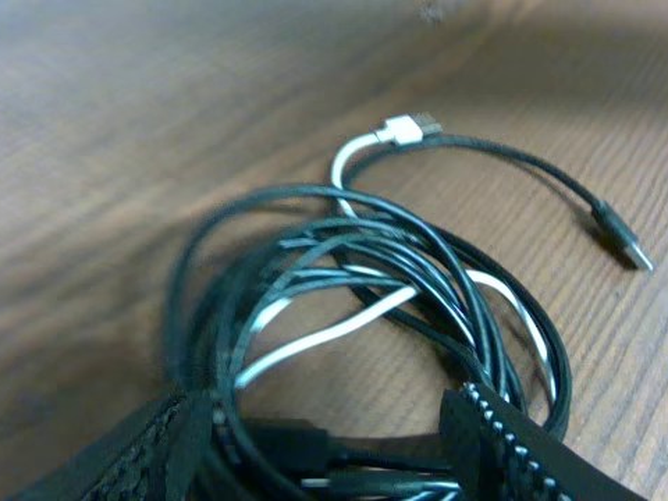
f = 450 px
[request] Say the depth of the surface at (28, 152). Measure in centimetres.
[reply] 20.6
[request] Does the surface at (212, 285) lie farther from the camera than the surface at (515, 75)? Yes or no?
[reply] No
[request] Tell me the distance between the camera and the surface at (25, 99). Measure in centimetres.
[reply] 22.4
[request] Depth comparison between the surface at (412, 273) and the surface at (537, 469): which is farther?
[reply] surface at (412, 273)
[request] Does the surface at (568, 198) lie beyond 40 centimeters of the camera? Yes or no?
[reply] No
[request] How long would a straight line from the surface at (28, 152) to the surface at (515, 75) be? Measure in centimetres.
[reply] 26.6
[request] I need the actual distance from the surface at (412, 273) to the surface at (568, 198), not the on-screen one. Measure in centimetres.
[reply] 10.4
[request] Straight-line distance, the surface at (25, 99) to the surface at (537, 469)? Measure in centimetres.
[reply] 26.7
